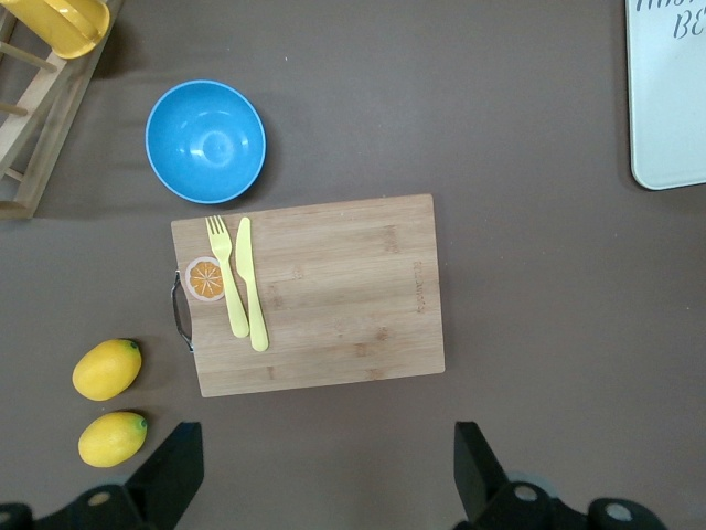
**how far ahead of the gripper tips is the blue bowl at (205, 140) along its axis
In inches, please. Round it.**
About 15 inches.

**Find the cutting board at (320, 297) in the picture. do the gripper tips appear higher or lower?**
Lower.

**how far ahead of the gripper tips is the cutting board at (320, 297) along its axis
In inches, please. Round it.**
About 15 inches.

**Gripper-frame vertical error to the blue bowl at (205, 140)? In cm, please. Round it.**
19 centimetres up.

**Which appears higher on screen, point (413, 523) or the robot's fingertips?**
The robot's fingertips.

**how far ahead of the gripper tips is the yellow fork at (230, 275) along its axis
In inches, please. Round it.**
About 15 inches.

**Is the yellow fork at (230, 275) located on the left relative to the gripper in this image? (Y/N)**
Y.

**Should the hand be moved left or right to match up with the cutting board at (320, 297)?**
Left.

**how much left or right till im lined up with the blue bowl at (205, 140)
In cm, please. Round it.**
17 centimetres left.

